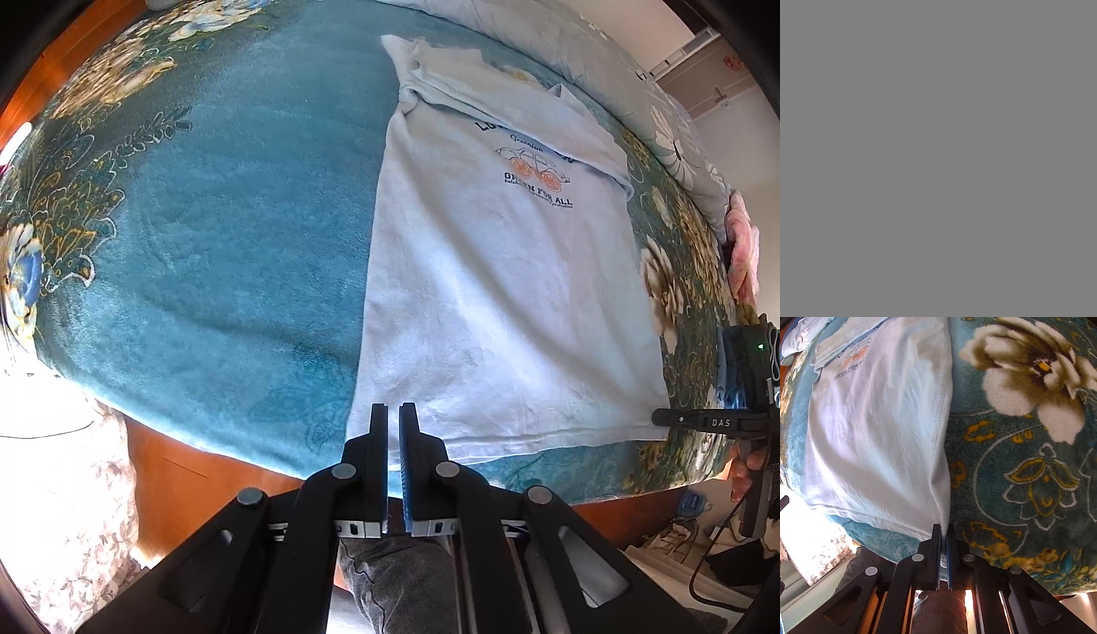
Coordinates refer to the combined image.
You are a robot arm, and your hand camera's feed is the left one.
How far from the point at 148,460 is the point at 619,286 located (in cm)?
97.0

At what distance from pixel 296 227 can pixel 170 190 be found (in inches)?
5.04

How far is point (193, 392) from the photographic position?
17.1 centimetres

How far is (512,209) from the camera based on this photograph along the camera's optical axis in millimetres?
236

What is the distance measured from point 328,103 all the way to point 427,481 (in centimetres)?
31.0

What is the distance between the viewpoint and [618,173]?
0.909 feet

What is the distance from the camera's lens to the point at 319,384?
0.188 metres

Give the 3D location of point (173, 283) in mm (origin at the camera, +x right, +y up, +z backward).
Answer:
(-157, 37, -176)

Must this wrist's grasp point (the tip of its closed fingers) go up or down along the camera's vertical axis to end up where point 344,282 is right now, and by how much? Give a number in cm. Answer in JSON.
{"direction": "up", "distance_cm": 7.0}

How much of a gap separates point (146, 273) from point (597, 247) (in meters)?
0.422

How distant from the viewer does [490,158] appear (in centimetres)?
24.2

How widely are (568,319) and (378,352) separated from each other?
173mm

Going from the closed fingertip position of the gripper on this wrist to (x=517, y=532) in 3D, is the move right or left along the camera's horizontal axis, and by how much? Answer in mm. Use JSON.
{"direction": "right", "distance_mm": 34}

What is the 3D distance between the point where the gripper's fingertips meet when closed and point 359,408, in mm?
58

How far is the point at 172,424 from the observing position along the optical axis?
16.7 cm

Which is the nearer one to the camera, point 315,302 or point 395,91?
point 315,302

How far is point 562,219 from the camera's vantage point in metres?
0.250

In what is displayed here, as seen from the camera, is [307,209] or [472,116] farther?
[472,116]

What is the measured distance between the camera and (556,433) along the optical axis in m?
0.214

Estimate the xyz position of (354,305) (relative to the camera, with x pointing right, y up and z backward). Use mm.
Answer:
(-24, 20, -201)

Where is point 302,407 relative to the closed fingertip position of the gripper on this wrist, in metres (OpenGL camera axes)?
(-0.055, -0.012, -0.054)

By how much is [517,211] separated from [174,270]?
0.288m

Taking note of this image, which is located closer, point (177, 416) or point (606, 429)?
point (177, 416)

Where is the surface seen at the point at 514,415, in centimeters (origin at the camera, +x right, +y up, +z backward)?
(9.6, -6.1, -20.8)

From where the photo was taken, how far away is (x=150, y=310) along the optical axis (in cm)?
17.0
